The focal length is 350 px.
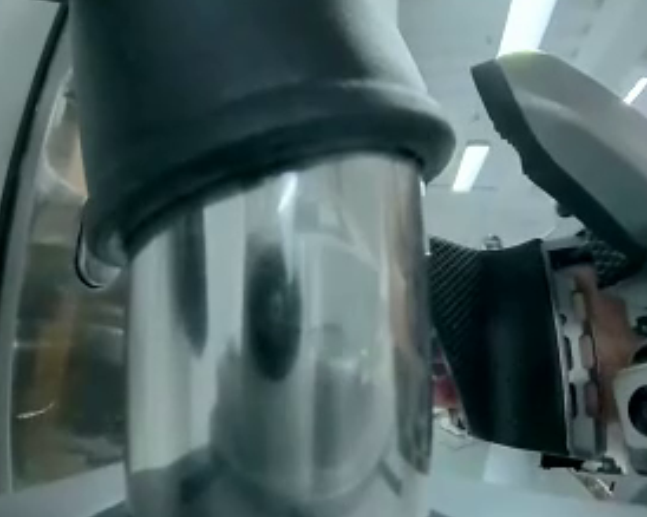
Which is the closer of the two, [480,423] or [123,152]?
[123,152]

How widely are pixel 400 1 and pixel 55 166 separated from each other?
89.68 inches

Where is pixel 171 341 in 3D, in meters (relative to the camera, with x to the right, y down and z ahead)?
(-0.024, 0.013, 0.051)

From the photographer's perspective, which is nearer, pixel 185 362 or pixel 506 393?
pixel 185 362

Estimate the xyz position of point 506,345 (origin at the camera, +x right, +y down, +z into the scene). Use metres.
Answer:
(0.081, 0.038, 0.150)

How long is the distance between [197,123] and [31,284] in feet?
0.294

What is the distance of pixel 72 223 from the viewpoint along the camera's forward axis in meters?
0.105

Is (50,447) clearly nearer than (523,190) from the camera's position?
Yes

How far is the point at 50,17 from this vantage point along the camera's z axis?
9.1cm

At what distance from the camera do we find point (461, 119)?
9.855ft

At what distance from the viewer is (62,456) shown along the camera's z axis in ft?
0.336

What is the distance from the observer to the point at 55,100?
9.4 centimetres

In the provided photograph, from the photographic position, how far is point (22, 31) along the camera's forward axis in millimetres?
82

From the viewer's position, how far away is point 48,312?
0.098 metres

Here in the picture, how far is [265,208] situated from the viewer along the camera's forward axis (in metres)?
0.052

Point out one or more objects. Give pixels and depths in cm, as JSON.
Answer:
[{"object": "chrome wand", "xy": [272, 352], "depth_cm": 5.1}]

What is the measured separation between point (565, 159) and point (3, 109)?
0.160 metres
